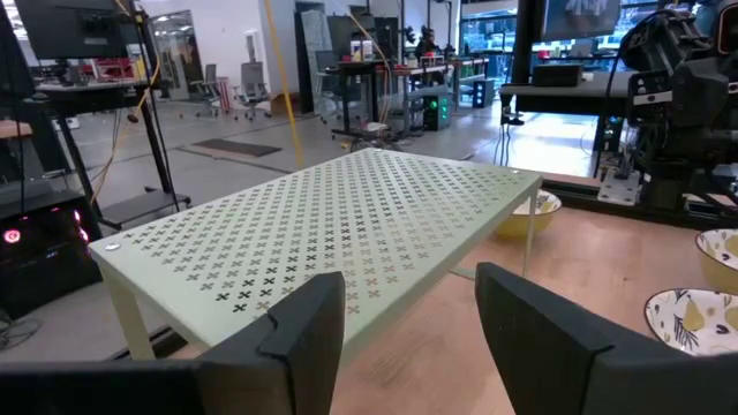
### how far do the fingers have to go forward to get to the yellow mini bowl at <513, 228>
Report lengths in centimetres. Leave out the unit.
37

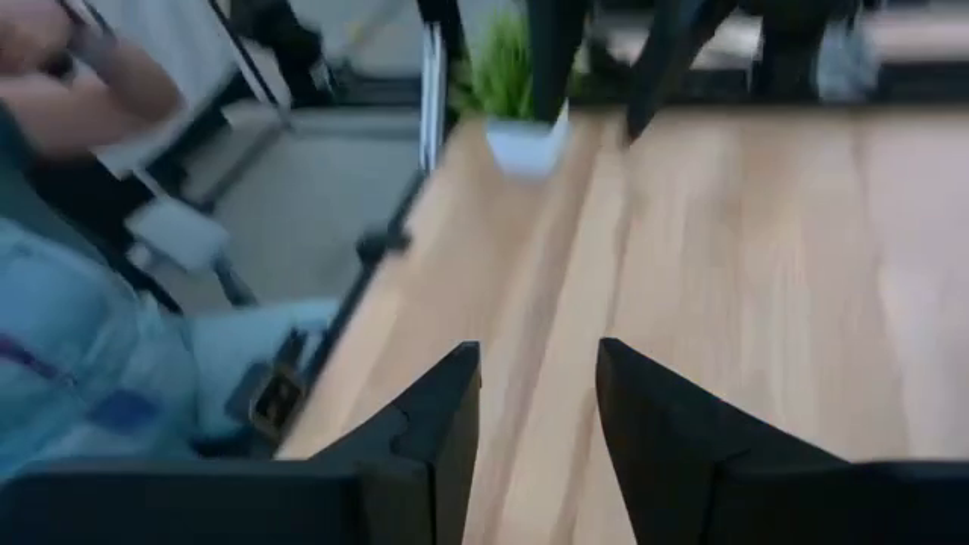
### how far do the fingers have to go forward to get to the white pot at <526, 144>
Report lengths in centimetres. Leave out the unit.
40

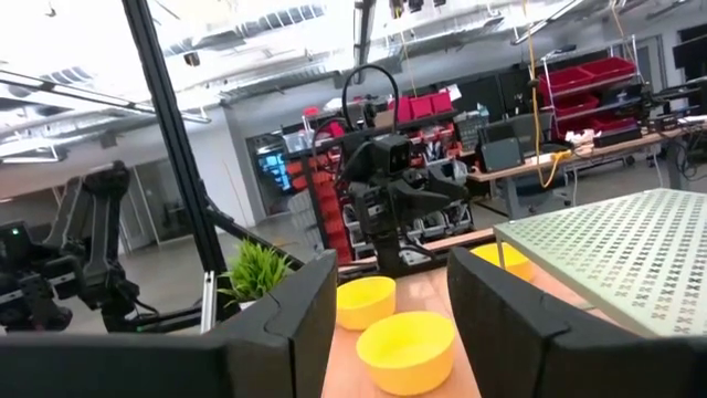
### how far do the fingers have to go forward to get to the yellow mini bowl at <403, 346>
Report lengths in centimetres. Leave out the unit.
27

